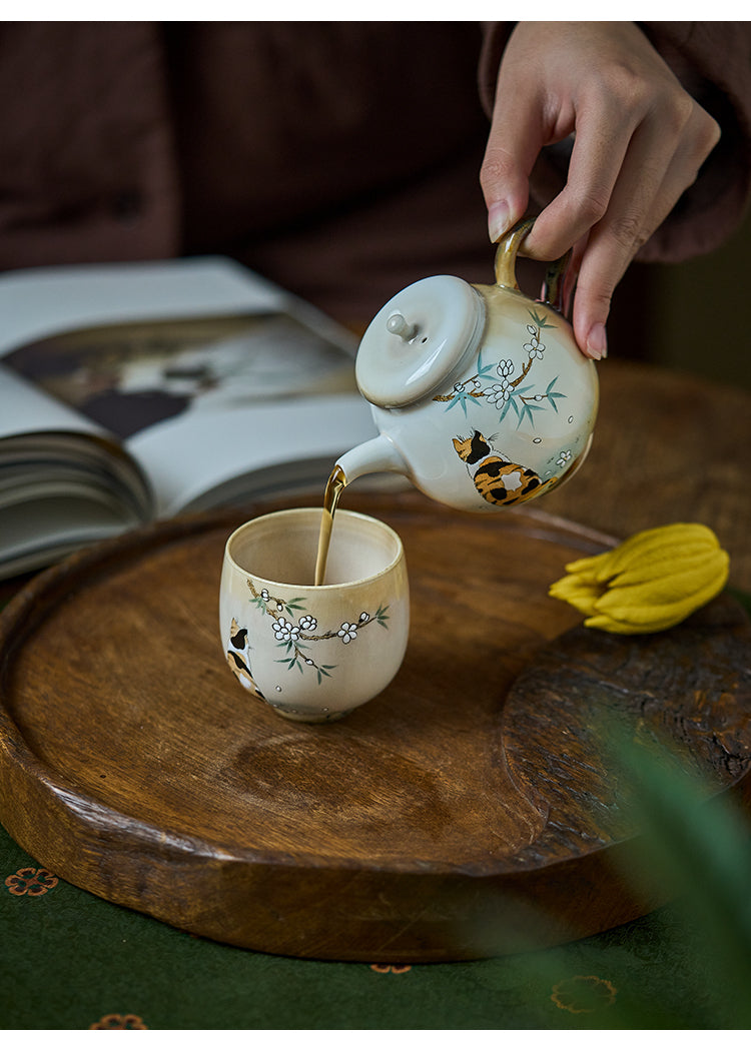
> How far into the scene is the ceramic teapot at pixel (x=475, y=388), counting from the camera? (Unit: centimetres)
53.1 centimetres
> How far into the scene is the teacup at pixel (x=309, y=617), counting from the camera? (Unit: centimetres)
53.2 centimetres
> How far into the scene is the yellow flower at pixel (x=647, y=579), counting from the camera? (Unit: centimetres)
60.8 centimetres
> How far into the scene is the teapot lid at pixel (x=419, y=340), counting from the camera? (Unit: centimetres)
53.0 centimetres
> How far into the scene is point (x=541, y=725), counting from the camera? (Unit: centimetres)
56.1 centimetres
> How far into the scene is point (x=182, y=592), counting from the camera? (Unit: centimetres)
65.3 centimetres
